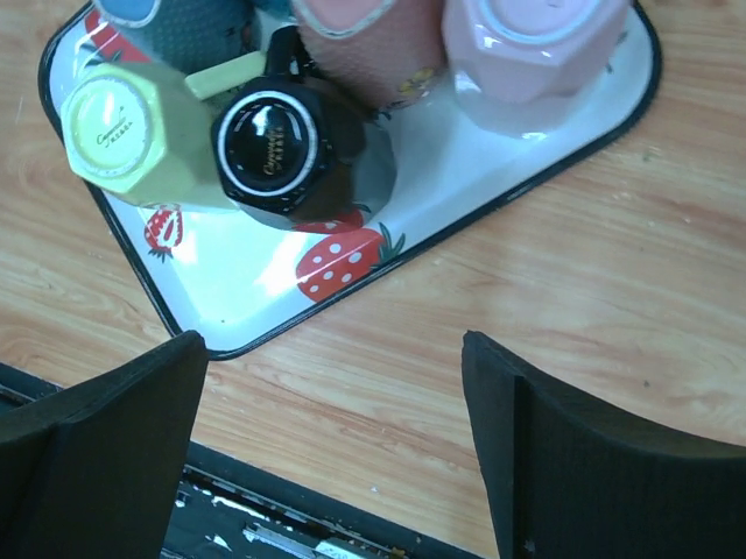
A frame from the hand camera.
To find the black mug at pixel (303, 151) in the image after spotting the yellow mug at pixel (139, 111), should I look left or right?
=> Right.
Copying the photo's arrangement of the black mug at pixel (303, 151) and the yellow mug at pixel (139, 111) onto a shelf, which side would the black mug at pixel (303, 151) occupy, right or left?
=> Right.
Say the blue mug at pixel (194, 34) is blown rightward. Does it drift toward the middle or the edge of the image?
=> The middle.
After mirroring the image left-to-right, which would appear higher, the blue mug at pixel (194, 34) or the black mug at pixel (303, 151)?
=> The blue mug.
